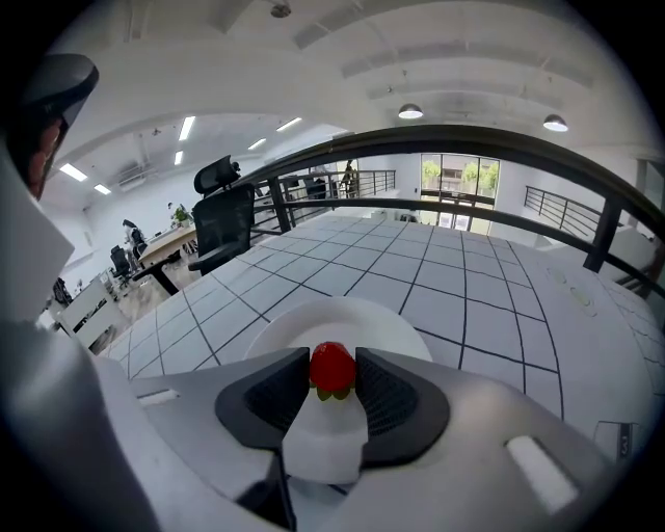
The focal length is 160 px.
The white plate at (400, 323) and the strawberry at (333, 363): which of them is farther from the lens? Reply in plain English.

Given the white plate at (400, 323) and the strawberry at (333, 363), the farther one from the lens is the white plate.

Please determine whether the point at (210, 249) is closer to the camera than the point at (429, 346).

no

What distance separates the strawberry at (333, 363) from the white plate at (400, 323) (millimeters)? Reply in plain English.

A string stretched from the strawberry at (333, 363) to the white plate at (400, 323) would measure 69 mm.

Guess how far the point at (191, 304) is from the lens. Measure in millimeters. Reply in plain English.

The depth of the point at (191, 304) is 206 mm.

